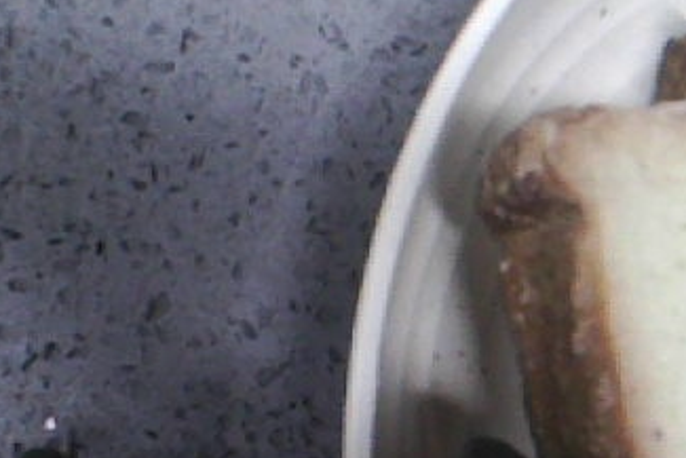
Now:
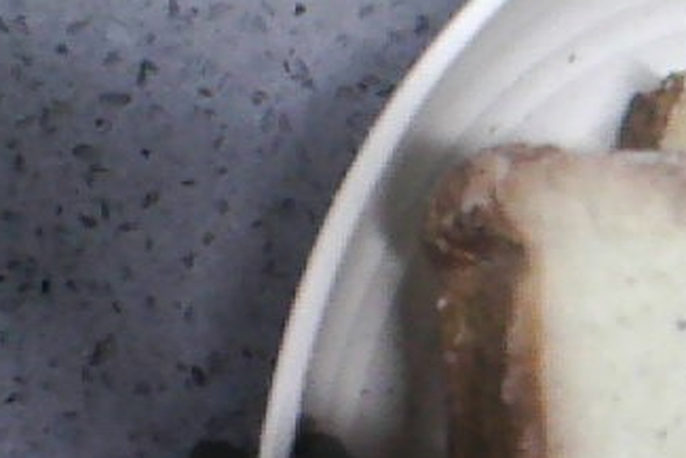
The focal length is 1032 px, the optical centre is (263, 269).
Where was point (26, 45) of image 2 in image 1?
[74, 19]
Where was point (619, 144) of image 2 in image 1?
[657, 92]
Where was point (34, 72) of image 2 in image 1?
[83, 45]
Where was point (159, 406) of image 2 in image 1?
[211, 358]
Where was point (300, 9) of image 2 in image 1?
out of view
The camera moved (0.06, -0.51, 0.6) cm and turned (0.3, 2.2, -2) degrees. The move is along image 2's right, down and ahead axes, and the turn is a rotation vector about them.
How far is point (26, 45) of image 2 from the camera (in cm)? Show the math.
Same point in image 1: (74, 19)
Lens distortion: small
With the camera's turn undone = (74, 19) rotated by (-0.3, -2.2, 2) degrees = (42, 16)
Parallax in y = 16 - 45 = -29 px
Pixels from centre = 16 - 269 = -253 px
Depth = (focal length * move down - pixels from centre * move ahead) / parallax = (1032 * (-0.51) - (-253) * 0.6) / (-29) = (-526.32 - (-151.8)) / (-29) = -374.52 / (-29) = 12.9 cm
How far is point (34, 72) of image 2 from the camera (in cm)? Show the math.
Same point in image 1: (83, 45)
Lens distortion: small
With the camera's turn undone = (83, 45) rotated by (-0.3, -2.2, 2) degrees = (50, 42)
Parallax in y = 42 - 72 = -30 px
Pixels from centre = 42 - 269 = -227 px
Depth = (focal length * move down - pixels from centre * move ahead) / parallax = (1032 * (-0.51) - (-227) * 0.6) / (-30) = (-526.32 - (-136.2)) / (-30) = -390.12 / (-30) = 13.0 cm
